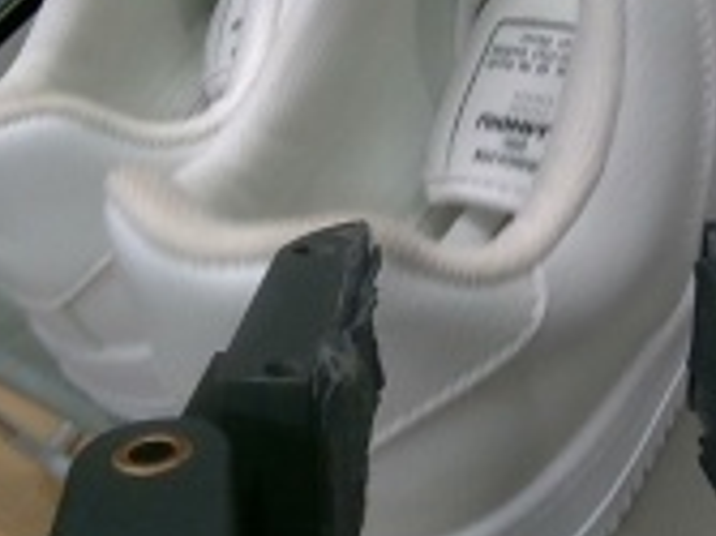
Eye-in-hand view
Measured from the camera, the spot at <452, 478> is 16.8cm away.
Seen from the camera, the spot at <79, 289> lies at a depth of 20.4cm.
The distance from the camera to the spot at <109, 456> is 7.1cm.
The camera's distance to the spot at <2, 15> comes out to 41.9cm.
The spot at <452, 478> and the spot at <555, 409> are 2.2cm apart.
